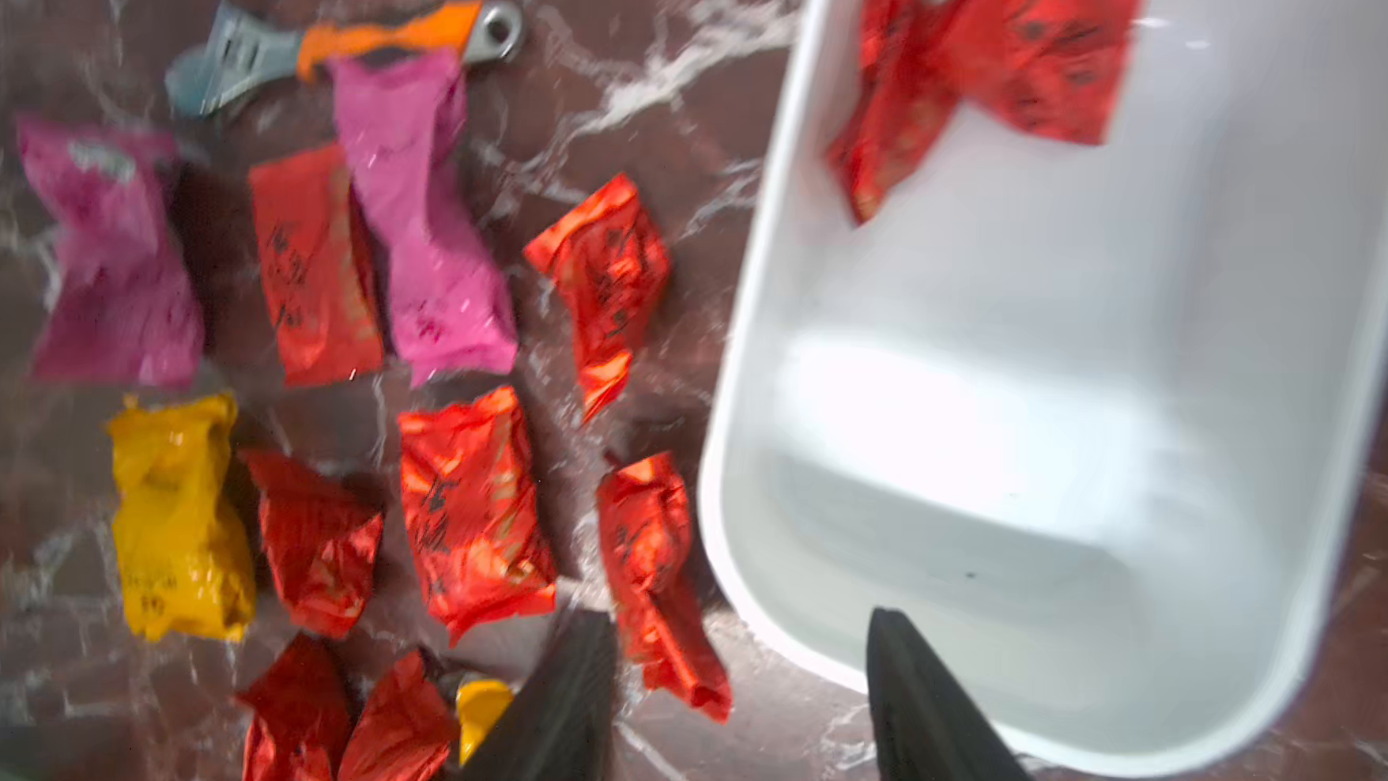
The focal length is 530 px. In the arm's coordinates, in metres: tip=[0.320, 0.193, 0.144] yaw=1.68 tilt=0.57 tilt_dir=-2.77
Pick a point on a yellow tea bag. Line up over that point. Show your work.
Yellow tea bag: at (182, 546)
Where the gripper would land: (789, 493)
Error right in the image ≈ -0.270 m
Error up in the image ≈ -0.029 m
Image right, in the arm's axes = (cos(yaw), sin(yaw)) = (cos(1.68), sin(1.68)) = (-0.109, 0.994)
Image up, in the arm's axes = (-sin(yaw), cos(yaw)) = (-0.994, -0.109)
Move = error right × image right + error up × image up = -0.270 × (-0.109, 0.994) + (-0.029) × (-0.994, -0.109) = (0.058, -0.265) m
New position = tip + move = (0.320, 0.193) + (0.058, -0.265) = (0.378, -0.072) m
Distance to move = √(0.058² + (-0.265)²) = 0.271 m
Lined up before moving (within 0.02 m)? 0.271 ≥ 0.02, so no
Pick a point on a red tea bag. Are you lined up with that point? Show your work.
Red tea bag: at (641, 496)
Where the gripper would land: (789, 493)
Error right in the image ≈ -0.055 m
Error up in the image ≈ 0.001 m
Image right, in the arm's axes = (cos(yaw), sin(yaw)) = (cos(1.68), sin(1.68)) = (-0.109, 0.994)
Image up, in the arm's axes = (-sin(yaw), cos(yaw)) = (-0.994, -0.109)
Move = error right × image right + error up × image up = -0.055 × (-0.109, 0.994) + 0.001 × (-0.994, -0.109) = (0.005, -0.055) m
New position = tip + move = (0.320, 0.193) + (0.005, -0.055) = (0.325, 0.138) m
Distance to move = √(0.005² + (-0.055)²) = 0.055 m
Lined up (within 0.02 m)? 0.055 ≥ 0.02, so no
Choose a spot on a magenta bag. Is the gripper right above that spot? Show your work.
Magenta bag: at (125, 322)
Where the gripper would land: (789, 493)
Error right in the image ≈ -0.311 m
Error up in the image ≈ 0.065 m
Image right, in the arm's axes = (cos(yaw), sin(yaw)) = (cos(1.68), sin(1.68)) = (-0.109, 0.994)
Image up, in the arm's axes = (-sin(yaw), cos(yaw)) = (-0.994, -0.109)
Move = error right × image right + error up × image up = -0.311 × (-0.109, 0.994) + 0.065 × (-0.994, -0.109) = (-0.031, -0.316) m
New position = tip + move = (0.320, 0.193) + (-0.031, -0.316) = (0.289, -0.123) m
Distance to move = √((-0.031)² + (-0.316)²) = 0.318 m
Lined up (within 0.02 m)? 0.318 ≥ 0.02, so no
